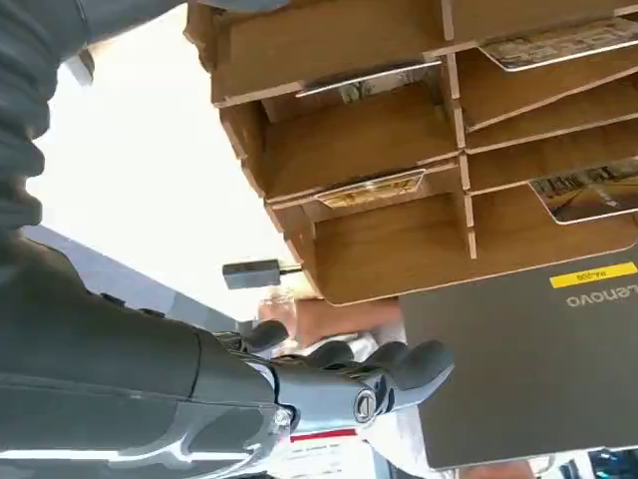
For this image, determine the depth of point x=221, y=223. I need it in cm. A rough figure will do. 45
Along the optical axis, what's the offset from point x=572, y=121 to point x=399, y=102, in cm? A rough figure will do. 4
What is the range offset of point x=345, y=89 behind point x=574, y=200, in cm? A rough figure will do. 4
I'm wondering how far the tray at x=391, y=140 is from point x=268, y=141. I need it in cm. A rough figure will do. 7
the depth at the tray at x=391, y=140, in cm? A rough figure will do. 23
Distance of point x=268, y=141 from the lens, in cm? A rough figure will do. 25
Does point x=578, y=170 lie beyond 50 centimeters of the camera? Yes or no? no
